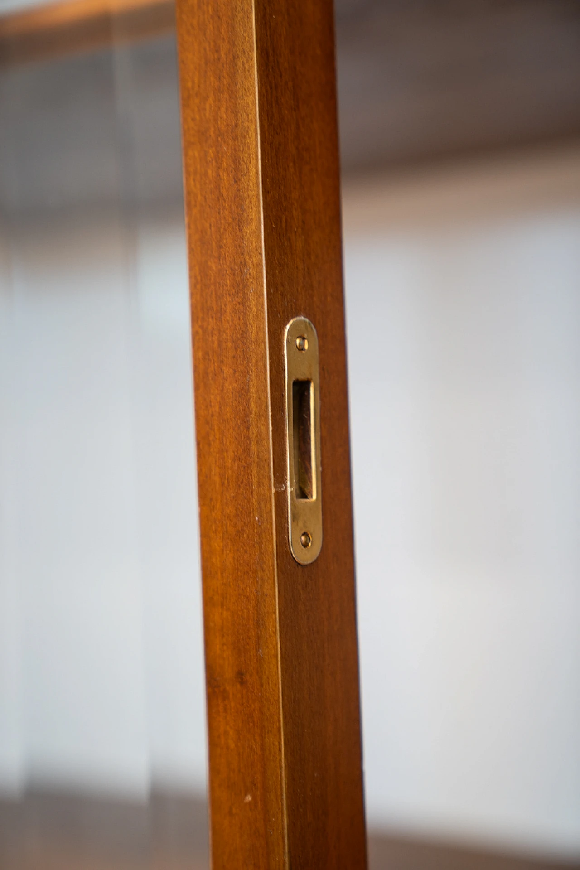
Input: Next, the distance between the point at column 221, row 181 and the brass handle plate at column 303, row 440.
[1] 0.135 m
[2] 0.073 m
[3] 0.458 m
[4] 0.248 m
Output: 2
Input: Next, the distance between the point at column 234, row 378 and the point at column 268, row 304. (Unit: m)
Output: 0.021 m
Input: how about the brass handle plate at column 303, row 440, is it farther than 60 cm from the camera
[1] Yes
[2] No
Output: 2
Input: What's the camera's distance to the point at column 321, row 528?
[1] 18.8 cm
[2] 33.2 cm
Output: 2
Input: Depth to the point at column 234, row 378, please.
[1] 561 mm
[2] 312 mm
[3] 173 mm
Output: 2
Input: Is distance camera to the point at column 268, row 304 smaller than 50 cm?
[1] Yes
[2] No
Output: 1
